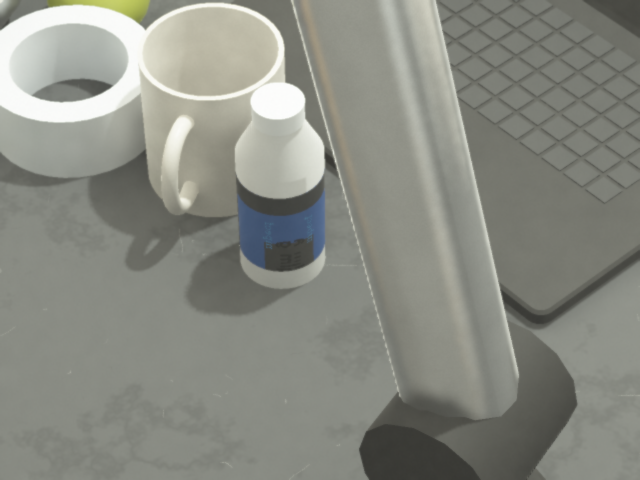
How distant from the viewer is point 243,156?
1.17 metres

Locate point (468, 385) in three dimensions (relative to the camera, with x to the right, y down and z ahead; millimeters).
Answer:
(70, 68, 970)

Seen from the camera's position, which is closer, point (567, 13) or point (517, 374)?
point (517, 374)

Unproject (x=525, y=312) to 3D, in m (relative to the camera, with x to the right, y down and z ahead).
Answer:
(0.120, 0.042, 1.209)

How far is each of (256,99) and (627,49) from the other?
12.45 inches

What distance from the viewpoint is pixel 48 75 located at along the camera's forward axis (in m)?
1.35

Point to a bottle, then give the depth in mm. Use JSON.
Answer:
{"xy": [280, 191], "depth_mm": 1173}

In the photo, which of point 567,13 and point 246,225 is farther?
point 567,13

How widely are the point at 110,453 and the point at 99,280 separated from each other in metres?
0.13

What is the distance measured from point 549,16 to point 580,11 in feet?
0.07

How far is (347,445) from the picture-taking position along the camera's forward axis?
3.775ft

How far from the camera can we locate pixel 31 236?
4.148ft

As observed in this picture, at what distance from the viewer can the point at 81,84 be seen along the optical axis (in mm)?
1360

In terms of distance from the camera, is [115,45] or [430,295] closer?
[430,295]

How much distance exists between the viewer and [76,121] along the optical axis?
126.6cm

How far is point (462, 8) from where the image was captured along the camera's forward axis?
1.39m

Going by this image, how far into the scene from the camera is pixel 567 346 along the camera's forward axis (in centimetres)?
119.9

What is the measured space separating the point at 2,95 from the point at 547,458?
1.345 feet
